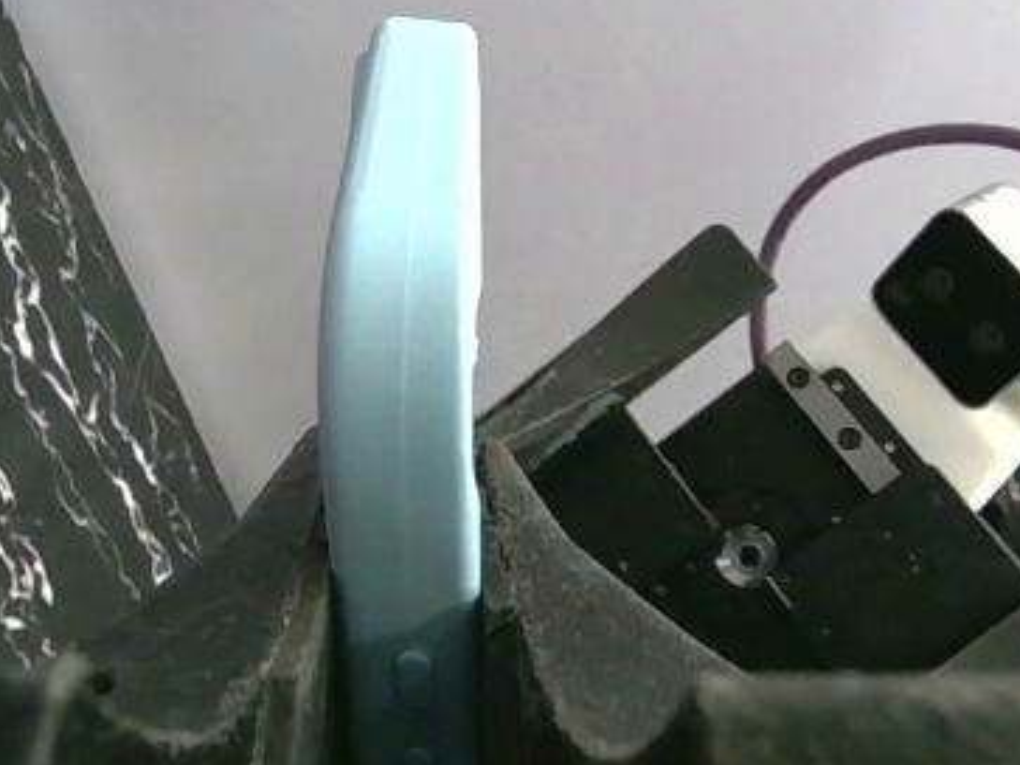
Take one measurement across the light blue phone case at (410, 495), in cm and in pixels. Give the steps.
True size ~ 1.2 cm
Edges: (324, 495), (476, 495)
Apparent size = 476 - 324 = 152 px
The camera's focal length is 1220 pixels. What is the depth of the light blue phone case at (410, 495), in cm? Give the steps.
Distance = focal length * true size / apparent size = 1220 * 1.2 / 152 = 9.6 cm
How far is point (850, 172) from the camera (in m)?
0.735
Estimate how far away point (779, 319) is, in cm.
77.1
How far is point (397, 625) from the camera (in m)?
0.099
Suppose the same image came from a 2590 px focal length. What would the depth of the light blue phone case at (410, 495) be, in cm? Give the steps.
Distance = focal length * true size / apparent size = 2590 * 1.2 / 152 = 20.4 cm
